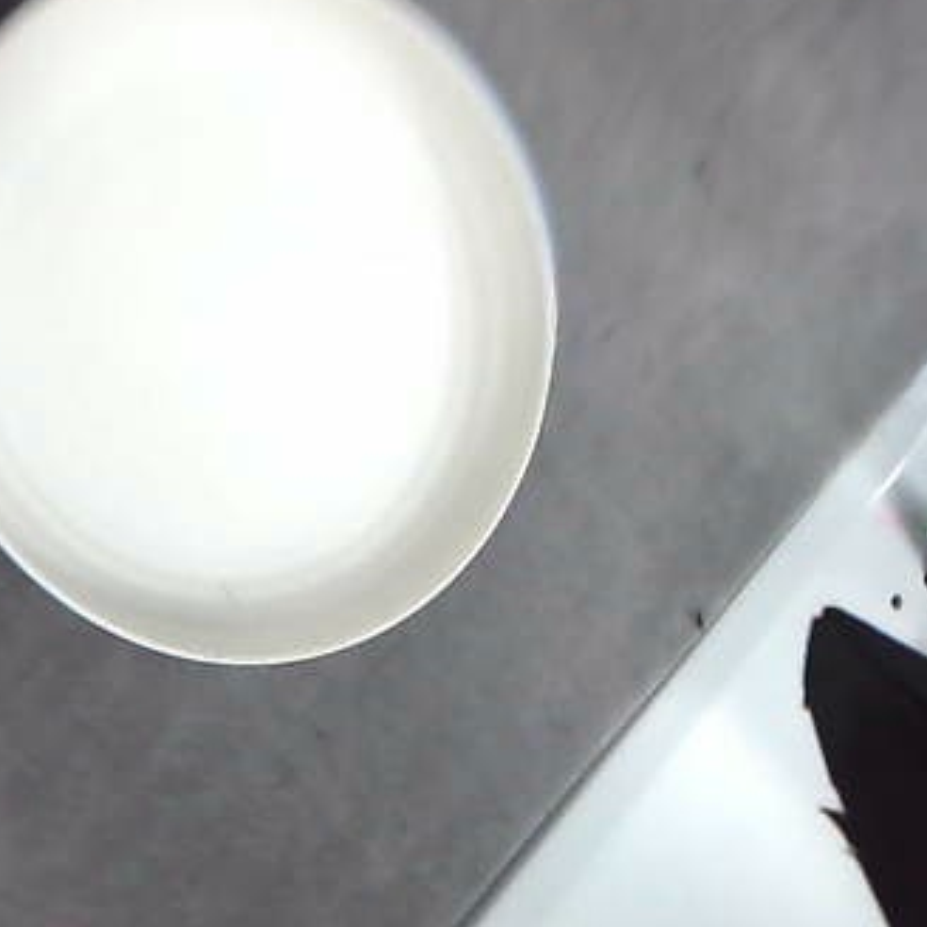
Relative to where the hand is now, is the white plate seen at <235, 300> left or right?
left
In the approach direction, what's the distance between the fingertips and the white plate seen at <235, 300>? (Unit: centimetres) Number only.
26.3
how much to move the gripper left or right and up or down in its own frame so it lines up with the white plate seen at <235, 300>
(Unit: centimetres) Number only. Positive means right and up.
(-3.2, -5.3)
